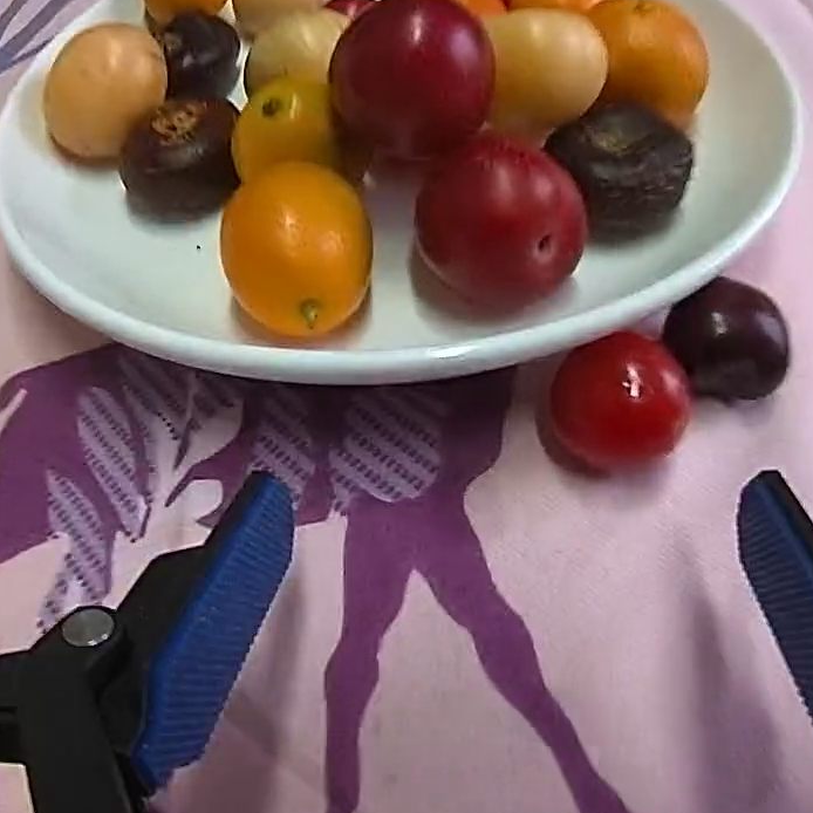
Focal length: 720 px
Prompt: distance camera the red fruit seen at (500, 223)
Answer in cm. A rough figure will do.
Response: Around 15 centimetres.

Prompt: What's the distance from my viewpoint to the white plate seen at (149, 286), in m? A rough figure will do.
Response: Around 0.17 metres.

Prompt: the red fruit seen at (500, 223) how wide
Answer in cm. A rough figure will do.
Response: Around 4 centimetres.

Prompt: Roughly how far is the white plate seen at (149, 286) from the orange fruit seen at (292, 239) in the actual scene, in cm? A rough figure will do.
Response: Around 6 centimetres.

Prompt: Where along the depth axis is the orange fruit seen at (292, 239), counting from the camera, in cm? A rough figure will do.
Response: Around 15 centimetres.

